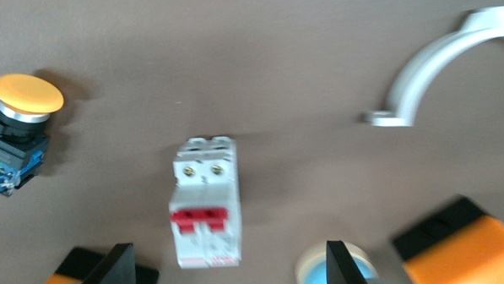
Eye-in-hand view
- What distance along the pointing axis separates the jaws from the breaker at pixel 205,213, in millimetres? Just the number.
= 23
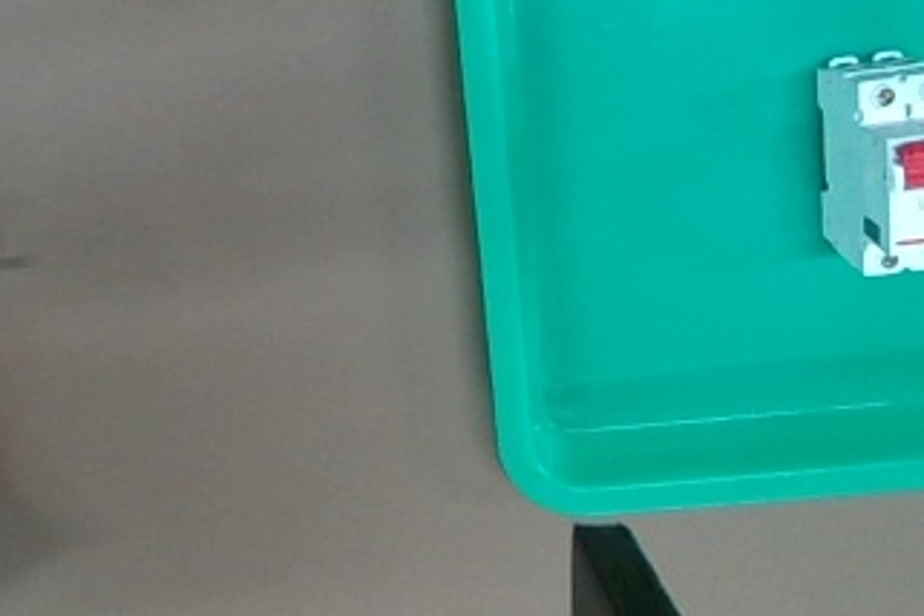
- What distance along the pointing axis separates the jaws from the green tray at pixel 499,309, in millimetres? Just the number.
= 285
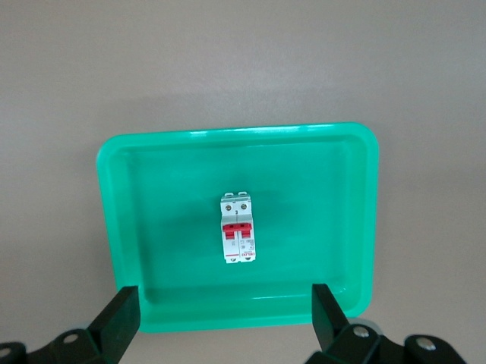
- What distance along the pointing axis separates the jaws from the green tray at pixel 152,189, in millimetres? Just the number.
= 220
